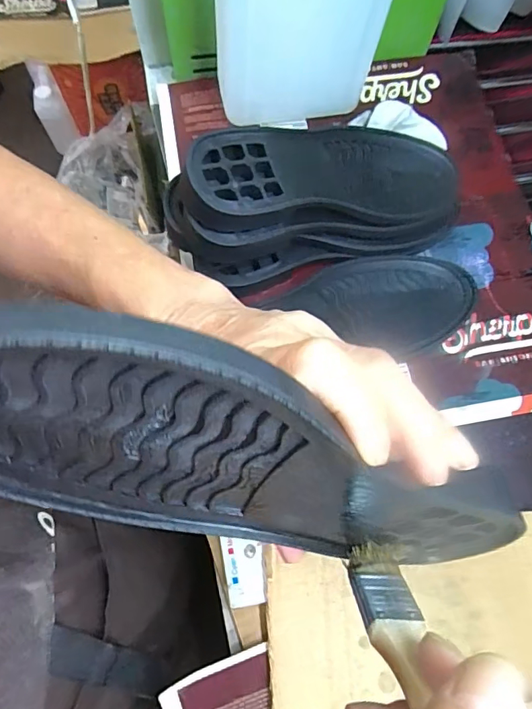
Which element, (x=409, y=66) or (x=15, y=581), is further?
(x=409, y=66)

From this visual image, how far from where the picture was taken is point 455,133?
1.552 ft

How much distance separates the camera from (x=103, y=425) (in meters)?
0.138

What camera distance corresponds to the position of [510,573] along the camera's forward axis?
0.336 metres

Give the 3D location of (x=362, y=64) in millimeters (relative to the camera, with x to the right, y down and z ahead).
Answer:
(82, -246, 402)

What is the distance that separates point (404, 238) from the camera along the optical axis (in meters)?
0.406

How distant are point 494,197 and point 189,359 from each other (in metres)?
0.436

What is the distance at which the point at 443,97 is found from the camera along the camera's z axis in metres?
0.492

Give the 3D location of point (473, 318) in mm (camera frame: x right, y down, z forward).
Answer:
(180, -31, 413)

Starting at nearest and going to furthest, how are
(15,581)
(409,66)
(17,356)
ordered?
(17,356) < (15,581) < (409,66)

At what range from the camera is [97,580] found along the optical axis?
0.317 meters

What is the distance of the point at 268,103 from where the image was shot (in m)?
0.426

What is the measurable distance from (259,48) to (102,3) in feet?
2.835

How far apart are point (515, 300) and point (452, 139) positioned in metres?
0.176

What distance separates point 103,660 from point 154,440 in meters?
0.247

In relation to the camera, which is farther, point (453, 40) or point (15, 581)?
point (453, 40)

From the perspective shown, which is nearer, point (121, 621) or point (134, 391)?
point (134, 391)

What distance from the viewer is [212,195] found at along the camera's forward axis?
316 mm

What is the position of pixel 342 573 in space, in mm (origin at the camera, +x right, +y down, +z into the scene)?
(53, 150, 328)

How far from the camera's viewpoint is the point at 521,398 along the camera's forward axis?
390 millimetres

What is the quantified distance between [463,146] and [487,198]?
0.209 feet

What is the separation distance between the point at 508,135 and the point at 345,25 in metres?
0.271

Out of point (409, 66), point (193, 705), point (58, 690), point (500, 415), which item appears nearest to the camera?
point (58, 690)
